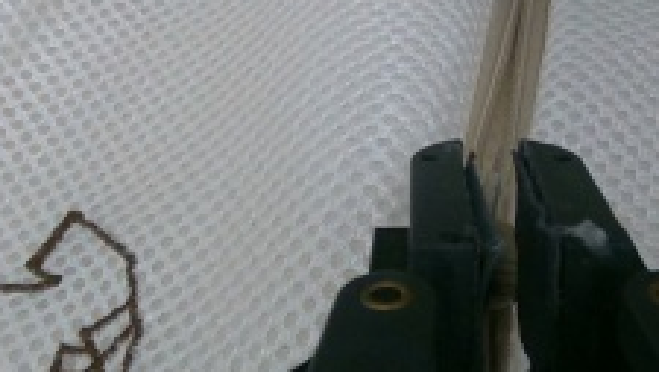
Input: Please tell me the depth of the brown line drawing at 80,326 as seen from the camera.
[1] 0.067m
[2] 0.138m
[3] 0.032m
[4] 0.284m
Output: 2
Input: Depth estimate for the beige zipper at 516,48, please.
[1] 0.148m
[2] 0.033m
[3] 0.089m
[4] 0.054m
Output: 1
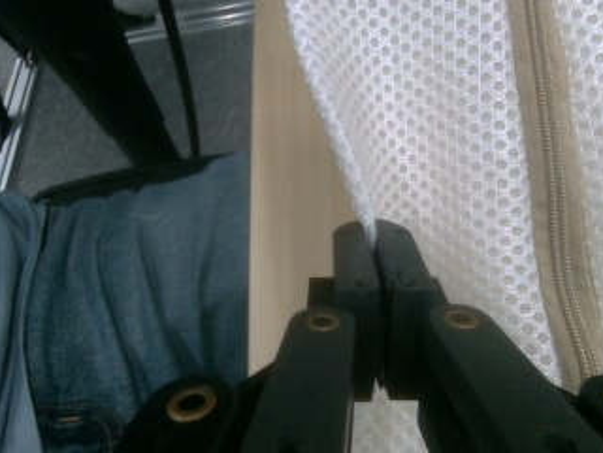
Input: Please tell me the depth of the beige zipper at 549,189 as seen from the camera.
[1] 0.617m
[2] 0.143m
[3] 0.233m
[4] 0.379m
Output: 2
Input: Depth estimate for pixel 326,206, please.
[1] 0.374m
[2] 1.284m
[3] 0.202m
[4] 0.693m
Output: 3
